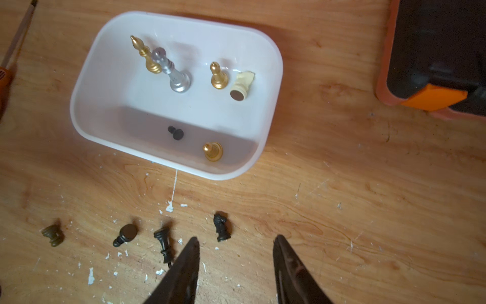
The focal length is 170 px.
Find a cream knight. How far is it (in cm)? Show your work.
Pixel: (242, 85)
Opposite edges: (236, 100), (247, 71)
Size in the image = √((247 - 236)² + (100 - 71)²) = 31 px
True size ≈ 4.5 cm
Distance from the camera = focal length · true size / size in the image = 170 · 4.5 / 31 = 24.7 cm
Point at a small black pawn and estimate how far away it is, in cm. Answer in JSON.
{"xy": [176, 133], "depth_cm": 24.3}
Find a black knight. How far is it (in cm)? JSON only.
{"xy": [222, 227], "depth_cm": 21.6}
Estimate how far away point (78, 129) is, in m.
0.204
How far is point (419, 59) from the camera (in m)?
0.173
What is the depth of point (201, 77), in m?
0.268
